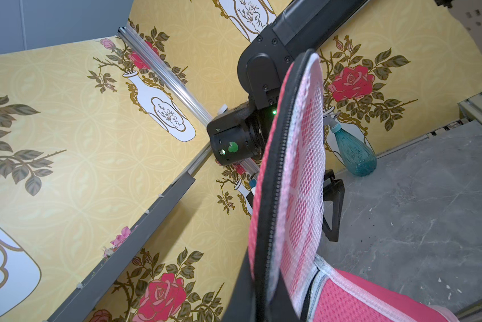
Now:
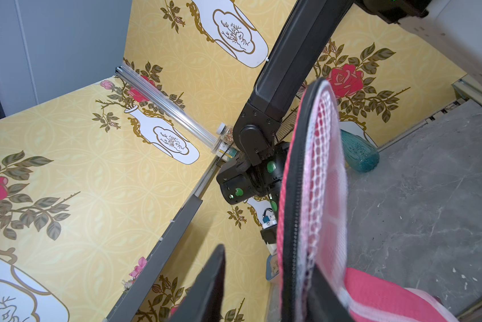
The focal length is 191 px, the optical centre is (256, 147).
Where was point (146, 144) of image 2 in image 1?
[142, 113]
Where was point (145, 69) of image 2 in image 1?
[150, 35]
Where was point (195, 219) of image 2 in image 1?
[184, 198]
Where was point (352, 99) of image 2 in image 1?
[359, 102]
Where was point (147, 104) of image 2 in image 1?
[147, 72]
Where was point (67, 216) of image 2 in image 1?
[50, 173]
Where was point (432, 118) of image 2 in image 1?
[433, 133]
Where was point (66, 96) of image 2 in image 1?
[61, 47]
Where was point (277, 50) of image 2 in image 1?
moved
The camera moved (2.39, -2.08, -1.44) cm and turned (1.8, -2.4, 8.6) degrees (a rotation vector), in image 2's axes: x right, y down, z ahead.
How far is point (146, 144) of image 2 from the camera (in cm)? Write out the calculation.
Same point in image 1: (142, 113)
Lens distortion: small
Without the rotation = (142, 113) rotated by (-1.8, 2.4, -8.6) degrees = (150, 136)
Parallax in y = 136 - 144 = -8 px, too small to triangulate
Estimated depth: about 74.1 cm
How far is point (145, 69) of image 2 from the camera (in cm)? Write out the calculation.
Same point in image 1: (150, 35)
Lens distortion: small, but non-square pixels can throw off triangulation
Estimated depth: about 82.2 cm
